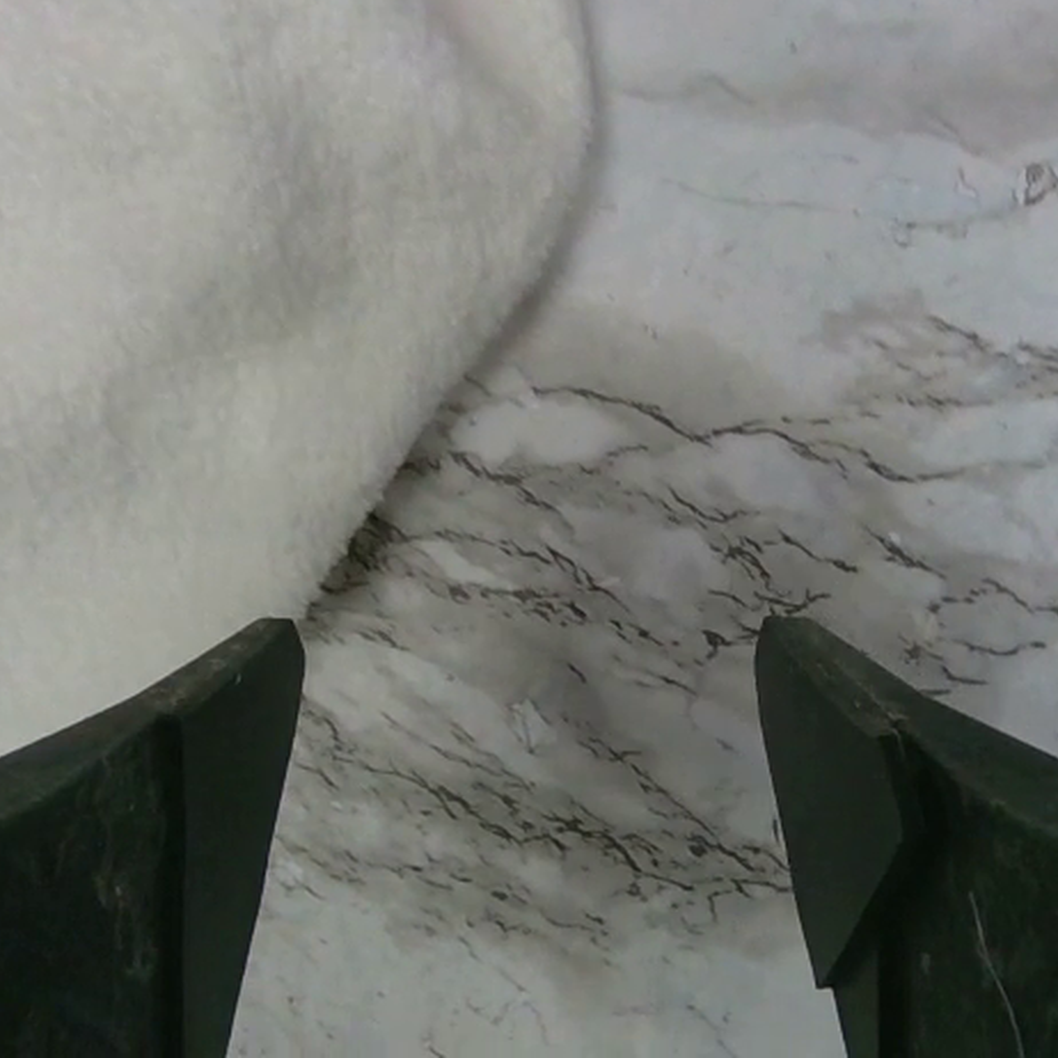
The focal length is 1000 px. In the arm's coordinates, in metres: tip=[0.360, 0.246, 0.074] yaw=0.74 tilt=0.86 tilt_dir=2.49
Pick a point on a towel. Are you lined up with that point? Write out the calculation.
Towel: at (79, 232)
Going straight down, the gripper lands at: (595, 593)
Offset right in the picture ~ -0.088 m
Offset up in the picture ~ 0.070 m
Picture right, in the arm's axes = (cos(yaw), sin(yaw)) = (cos(0.74), sin(0.74)) = (0.738, 0.674)
Picture up, in the arm's axes = (-sin(yaw), cos(yaw)) = (-0.674, 0.738)
Move = offset right * picture right + offset up * picture up = -0.088 * (0.738, 0.674) + 0.070 * (-0.674, 0.738) = (-0.112, -0.008) m
Target = tip + move = (0.360, 0.246) + (-0.112, -0.008) = (0.248, 0.238) m
Distance to move = sqrt((-0.112)**2 + (-0.008)**2) = 0.112 m
Lined up (within 0.02 m)? 0.112 >= 0.02, so no
